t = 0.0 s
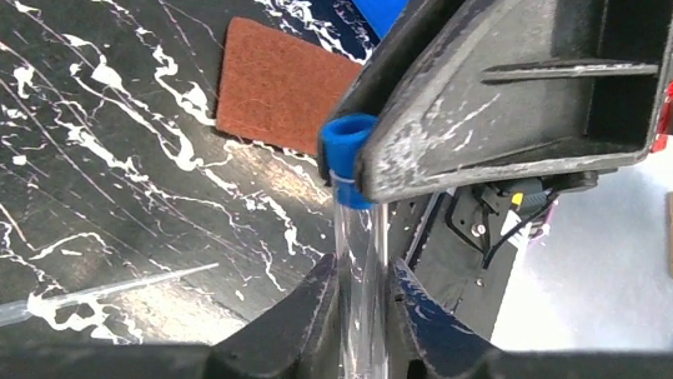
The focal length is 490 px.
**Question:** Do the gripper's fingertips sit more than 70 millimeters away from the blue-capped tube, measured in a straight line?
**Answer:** No.

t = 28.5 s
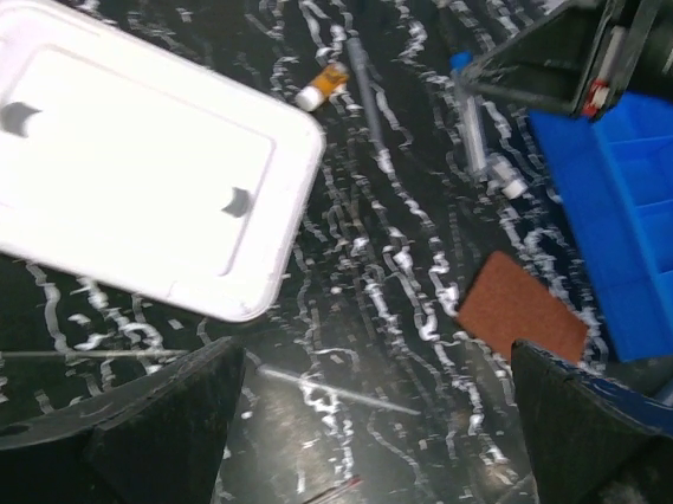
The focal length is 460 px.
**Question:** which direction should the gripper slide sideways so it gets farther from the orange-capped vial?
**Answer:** Right.

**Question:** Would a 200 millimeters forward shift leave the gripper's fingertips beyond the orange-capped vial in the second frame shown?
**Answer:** No.

